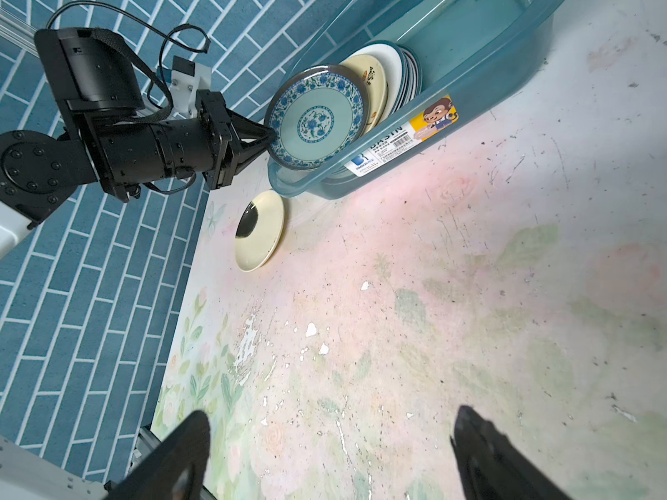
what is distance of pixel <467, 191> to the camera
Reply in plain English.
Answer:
Looks like 11.8 in.
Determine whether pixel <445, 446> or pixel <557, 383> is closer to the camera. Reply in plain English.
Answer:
It's pixel <557, 383>.
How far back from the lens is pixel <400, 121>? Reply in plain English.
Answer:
Looks like 11.0 in.
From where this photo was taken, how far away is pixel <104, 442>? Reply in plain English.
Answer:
Close to 23.7 in.
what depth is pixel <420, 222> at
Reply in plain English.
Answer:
About 12.8 in from the camera.
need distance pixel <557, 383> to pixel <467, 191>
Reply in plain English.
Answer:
Close to 6.9 in.
